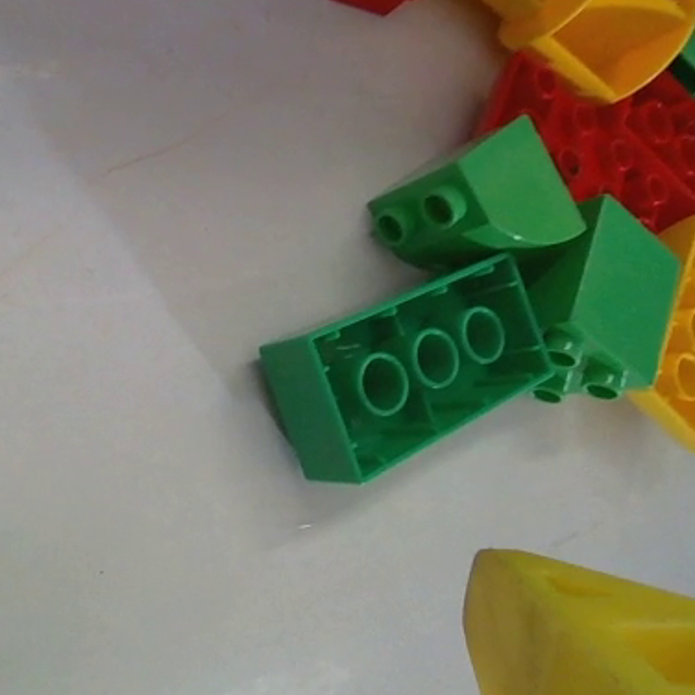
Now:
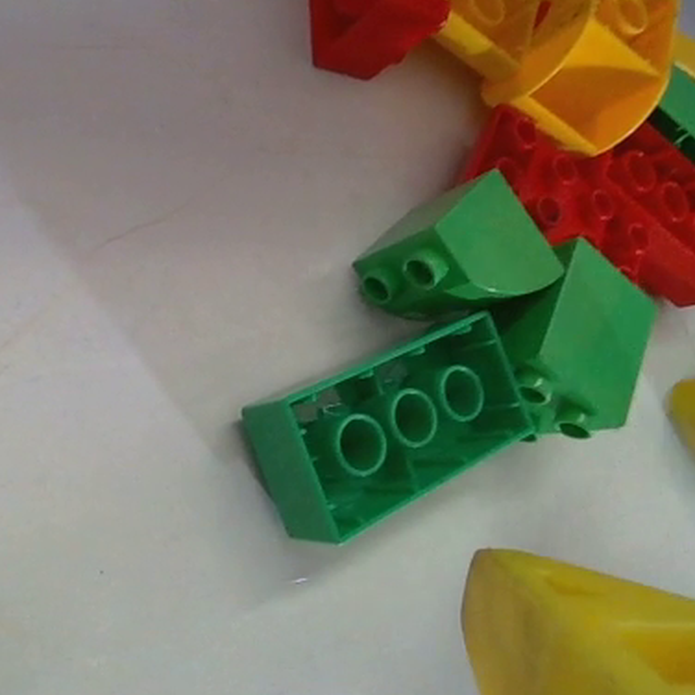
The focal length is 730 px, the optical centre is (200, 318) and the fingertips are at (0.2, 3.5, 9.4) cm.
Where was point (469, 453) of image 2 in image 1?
[490, 396]
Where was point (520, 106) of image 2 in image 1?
[541, 48]
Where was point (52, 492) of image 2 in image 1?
[57, 429]
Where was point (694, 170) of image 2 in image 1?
out of view
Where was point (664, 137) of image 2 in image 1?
[683, 88]
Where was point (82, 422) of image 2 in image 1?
[90, 356]
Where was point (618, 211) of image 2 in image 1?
[636, 162]
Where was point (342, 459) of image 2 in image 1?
[365, 398]
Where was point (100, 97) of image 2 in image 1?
[108, 17]
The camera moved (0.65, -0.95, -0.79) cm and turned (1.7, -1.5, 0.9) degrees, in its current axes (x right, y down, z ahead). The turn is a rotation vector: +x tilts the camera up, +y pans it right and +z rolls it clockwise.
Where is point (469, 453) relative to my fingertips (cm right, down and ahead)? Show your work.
In image 1: (490, 396)
Lens distortion: small
With the camera's turn undone = (490, 396) rotated by (-1.7, 1.5, -0.9) degrees = (515, 414)
Disparity in x = 515 - 469 = 46 px
Pixels from centre = 515 - 200 = 315 px
Depth = (focal length * move right - pixels from centre * move ahead) / disparity = (730 * 0.65 - 315 * (-0.79)) / 46 = (474.5 - (-248.85)) / 46 = 723.35 / 46 = 15.7 cm
Right of the camera = (x - centre x) * depth / focal length = (469 - 200) * 15.7 / 730 = 5.8 cm
Down from the camera = (y - centre y) * depth / focal length = (453 - 318) * 15.7 / 730 = 2.9 cm
Offset = (right, down, depth) - fingertips = (5.8, 2.9, 15.7) - (0.2, 3.5, 9.4) = (5.6, -0.6, 6.3) cm
Between the fingers? no
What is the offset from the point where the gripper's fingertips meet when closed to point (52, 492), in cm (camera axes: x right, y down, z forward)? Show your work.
In image 1: (57, 429)
Lens distortion: small
With the camera's turn undone = (57, 429) rotated by (-1.7, 1.5, -0.9) degrees = (78, 453)
Disparity in y = 453 - 492 = -39 px
Pixels from centre = 453 - 318 = 135 px
Depth = (focal length * move down - pixels from centre * move ahead) / disparity = (730 * (-0.95) - 135 * (-0.79)) / (-39) = (-693.5 - (-106.65)) / (-39) = -586.85 / (-39) = 15.0 cm
Right of the camera = (x - centre x) * depth / focal length = (52 - 200) * 15.0 / 730 = -3.0 cm
Down from the camera = (y - centre y) * depth / focal length = (492 - 318) * 15.0 / 730 = 3.6 cm
Offset = (right, down, depth) - fingertips = (-3.0, 3.6, 15.0) - (0.2, 3.5, 9.4) = (-3.2, 0.1, 5.6) cm
Between the fingers? no
